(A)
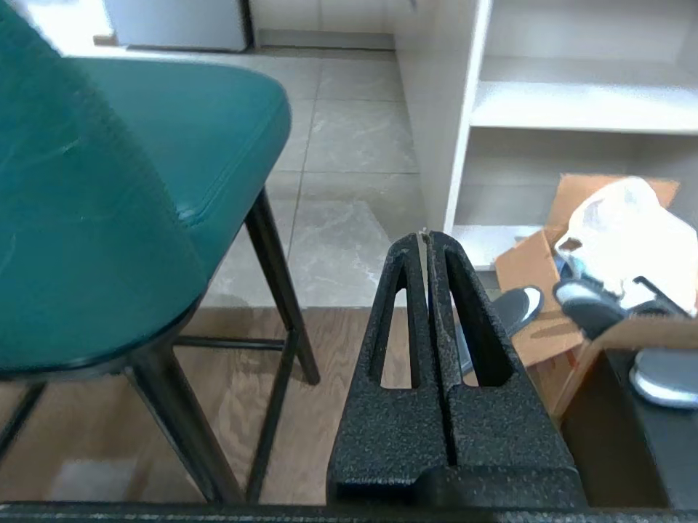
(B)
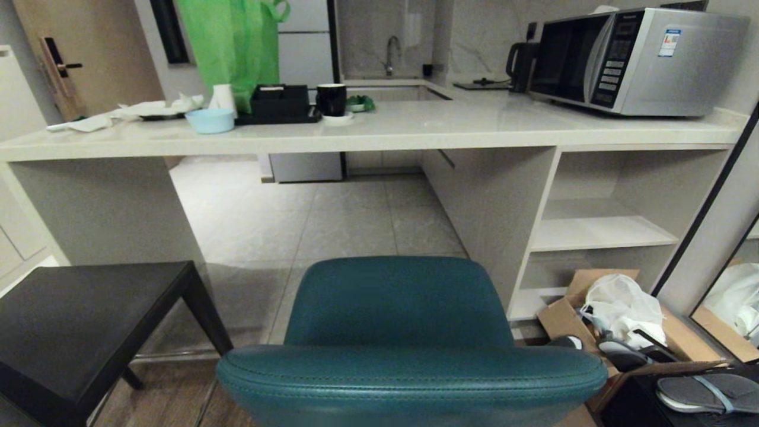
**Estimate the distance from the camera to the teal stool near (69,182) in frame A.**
22.6 cm

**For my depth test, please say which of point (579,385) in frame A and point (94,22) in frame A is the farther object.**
Point (94,22) in frame A

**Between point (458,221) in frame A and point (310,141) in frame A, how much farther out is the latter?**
56.1 cm

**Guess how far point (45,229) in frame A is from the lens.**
23.2 cm

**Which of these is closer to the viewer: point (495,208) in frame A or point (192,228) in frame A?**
Point (192,228) in frame A

